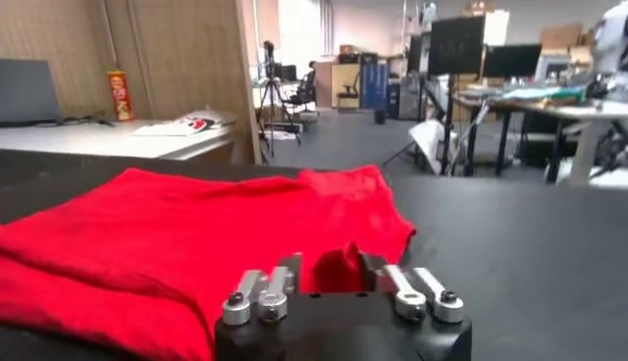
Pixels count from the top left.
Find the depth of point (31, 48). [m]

1.615 m

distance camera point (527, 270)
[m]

0.309 m

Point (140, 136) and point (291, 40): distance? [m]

6.459 m

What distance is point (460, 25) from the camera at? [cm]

187.5 cm

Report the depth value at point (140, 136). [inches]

41.3 in

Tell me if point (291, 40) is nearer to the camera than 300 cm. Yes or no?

no

